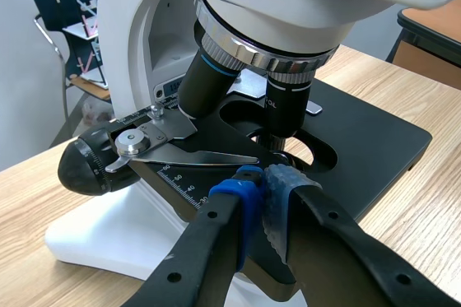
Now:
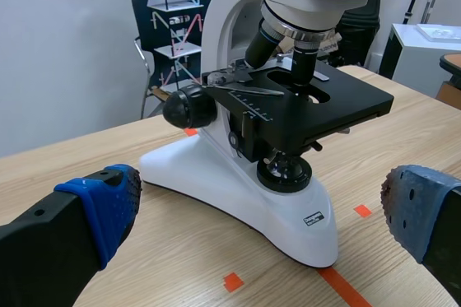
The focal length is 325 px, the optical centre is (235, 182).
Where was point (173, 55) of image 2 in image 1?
[88, 35]
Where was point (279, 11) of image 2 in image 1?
[234, 18]
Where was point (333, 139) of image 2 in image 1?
hidden
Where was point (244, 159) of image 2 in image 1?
hidden
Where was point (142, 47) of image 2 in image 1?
[47, 27]
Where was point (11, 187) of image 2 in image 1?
out of view
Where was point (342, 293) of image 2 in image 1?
out of view
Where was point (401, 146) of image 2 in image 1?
hidden
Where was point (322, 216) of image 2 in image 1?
hidden
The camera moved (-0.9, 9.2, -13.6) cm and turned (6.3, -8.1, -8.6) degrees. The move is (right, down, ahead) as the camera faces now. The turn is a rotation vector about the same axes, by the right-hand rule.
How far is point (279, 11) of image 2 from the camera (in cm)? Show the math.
In image 1: (234, 18)
Lens distortion: small
With the camera's turn undone = (234, 18) rotated by (-6.3, 8.1, 8.6) degrees = (300, 64)
Shift in y = 64 - 11 = 53 px
Pixels from centre = 64 - 182 = -118 px
Depth = (focal length * move down - pixels from centre * move ahead) / shift = (325 * 9.2 - (-118) * (-13.6)) / 53 = (2990 - 1604.8) / 53 = 1385.2 / 53 = 26.1 cm
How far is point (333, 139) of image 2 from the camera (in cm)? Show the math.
In image 1: hidden, so can't triangulate
Depth by eye ≈ 59.0 cm
